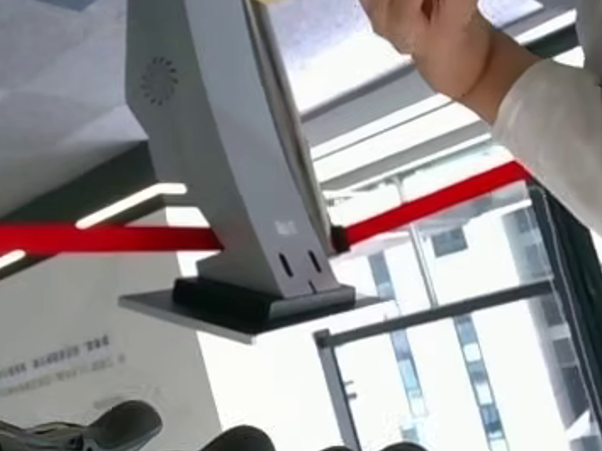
In terms of distance to the camera, which is greater: the surface at (x=73, y=202) or the surface at (x=202, y=114)?
surface at (x=73, y=202)

I want to know how far the surface at (x=46, y=207) is from the camera. Answer in feet. Round it. Digits only.
13

Between the surface at (x=24, y=351) and the surface at (x=248, y=207), which is nearer the lens?
surface at (x=248, y=207)

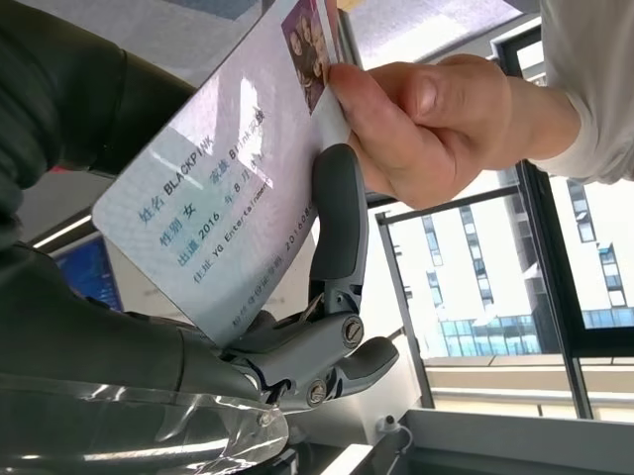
I want to know how far the surface at (x=472, y=439) is from the camera. Answer in feet. Round it. Digits only.
12

